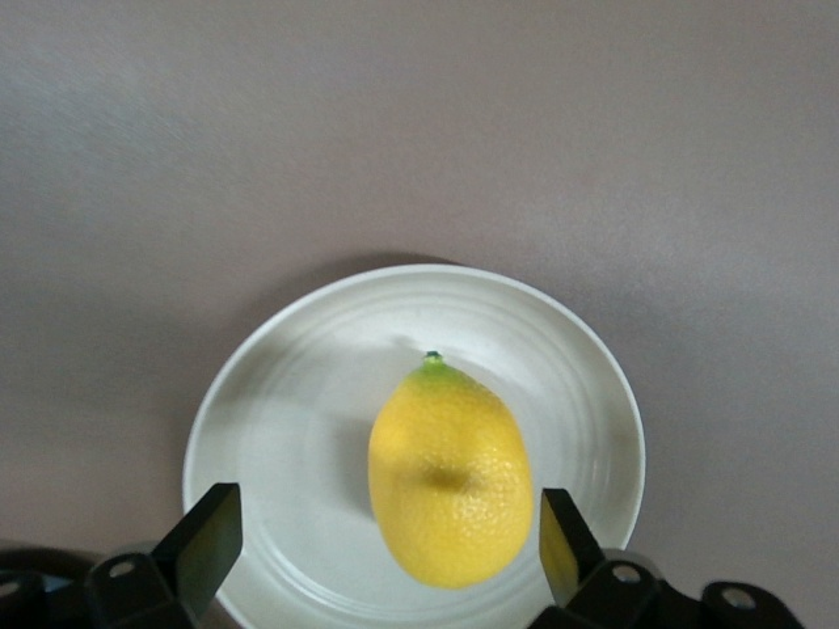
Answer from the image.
**Set the gripper width for the lemon: how wide is it?**
~2.7 in

**Figure out whether the cream plate or the lemon is nearer the camera.**
The lemon

